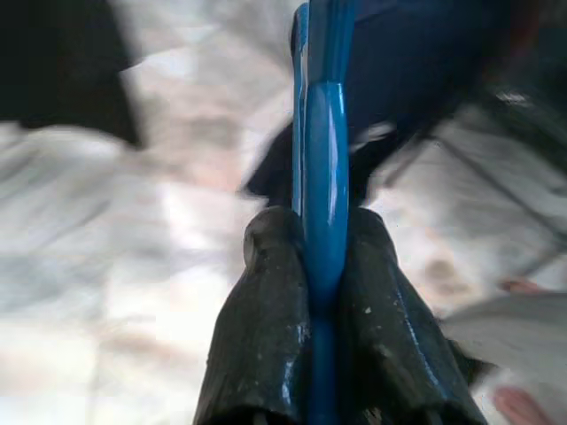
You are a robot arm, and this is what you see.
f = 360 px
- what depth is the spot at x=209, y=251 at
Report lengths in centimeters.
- 84.4 cm
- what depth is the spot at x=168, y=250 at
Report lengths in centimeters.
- 83.0 cm
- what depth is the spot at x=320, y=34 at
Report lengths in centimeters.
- 7.7 cm
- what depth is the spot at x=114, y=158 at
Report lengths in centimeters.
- 89.4 cm
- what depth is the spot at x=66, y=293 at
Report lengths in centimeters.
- 77.0 cm
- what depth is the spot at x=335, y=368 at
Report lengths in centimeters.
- 6.6 cm
